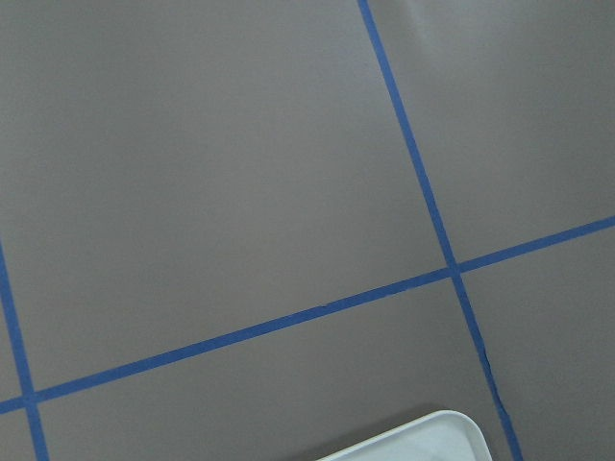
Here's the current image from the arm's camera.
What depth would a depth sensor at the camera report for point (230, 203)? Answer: 42.4 cm
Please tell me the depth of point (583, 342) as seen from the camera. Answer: 41.5 cm
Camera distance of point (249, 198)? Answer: 42.5 cm
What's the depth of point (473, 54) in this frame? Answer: 46.0 cm
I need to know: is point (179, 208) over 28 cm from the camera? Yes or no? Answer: yes
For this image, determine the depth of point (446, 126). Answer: 44.6 cm
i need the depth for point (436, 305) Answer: 41.5 cm
